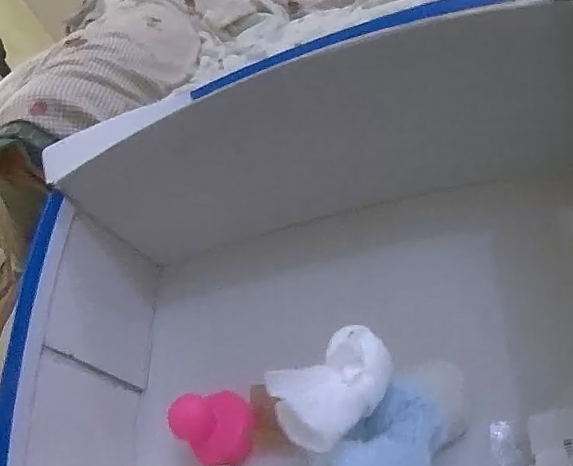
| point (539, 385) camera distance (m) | 0.21 |
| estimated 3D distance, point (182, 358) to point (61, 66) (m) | 0.55 |
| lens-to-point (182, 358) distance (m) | 0.33 |
